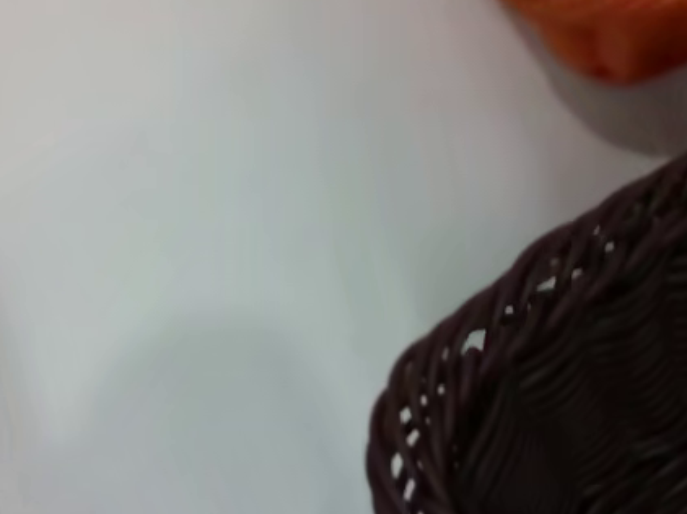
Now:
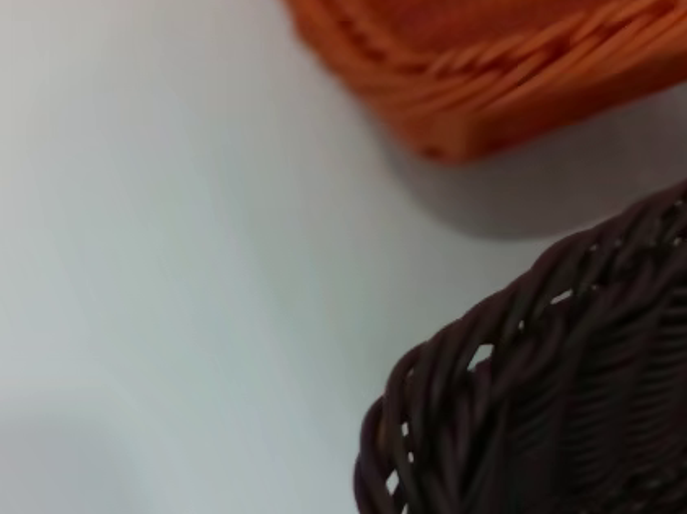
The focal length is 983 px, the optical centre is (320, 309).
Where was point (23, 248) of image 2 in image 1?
[218, 183]
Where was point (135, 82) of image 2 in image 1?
[317, 26]
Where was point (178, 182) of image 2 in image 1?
[357, 118]
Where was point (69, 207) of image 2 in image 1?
[258, 145]
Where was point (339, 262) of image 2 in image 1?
[513, 187]
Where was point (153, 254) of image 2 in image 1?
[335, 185]
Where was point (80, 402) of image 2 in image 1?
[271, 322]
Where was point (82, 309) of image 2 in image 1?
[271, 238]
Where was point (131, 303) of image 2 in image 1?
[315, 231]
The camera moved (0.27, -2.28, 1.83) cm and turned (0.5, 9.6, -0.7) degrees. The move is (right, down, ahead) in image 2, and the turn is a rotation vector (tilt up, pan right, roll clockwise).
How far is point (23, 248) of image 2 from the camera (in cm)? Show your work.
Same point in image 1: (218, 183)
Lens distortion: small
Corrected for the turn = (218, 183) rotated by (-0.5, -9.6, 0.7) degrees = (49, 186)
Disparity in y = 186 − 248 = -62 px
Pixels from centre = 186 − 309 = -123 px
Depth = (focal length × move down − pixels from centre × move ahead) / disparity = (983 × (-2.28) − (-123) × 1.83) / (-62) = (-2241.24 − (-225.09)) / (-62) = -2016.15 / (-62) = 32.5 cm
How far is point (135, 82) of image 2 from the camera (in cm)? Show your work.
Same point in image 1: (317, 26)
Lens distortion: small
Corrected for the turn = (317, 26) rotated by (-0.5, -9.6, 0.7) degrees = (154, 30)
Disparity in y = 30 − 82 = -52 px
Pixels from centre = 30 − 309 = -279 px
Depth = (focal length × move down − pixels from centre × move ahead) / disparity = (983 × (-2.28) − (-279) × 1.83) / (-52) = (-2241.24 − (-510.57)) / (-52) = -1730.67 / (-52) = 33.3 cm
